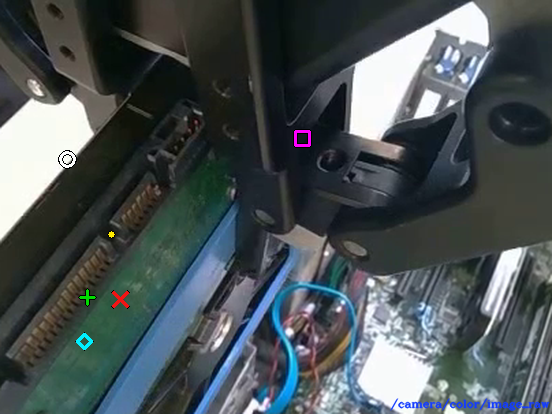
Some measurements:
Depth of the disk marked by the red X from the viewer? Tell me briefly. Maybe 0.110 m.
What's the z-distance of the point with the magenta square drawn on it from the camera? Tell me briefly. Somewhere near 0.105 m.
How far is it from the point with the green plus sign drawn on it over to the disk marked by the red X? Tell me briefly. Roughly 0.011 m in a straight line.
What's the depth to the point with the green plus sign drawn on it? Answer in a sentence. That's 0.101 m.
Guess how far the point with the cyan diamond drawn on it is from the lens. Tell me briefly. About 0.103 m from the camera.
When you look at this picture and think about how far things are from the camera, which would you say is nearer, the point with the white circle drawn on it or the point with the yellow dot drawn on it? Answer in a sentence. The point with the yellow dot drawn on it is closer to the camera.
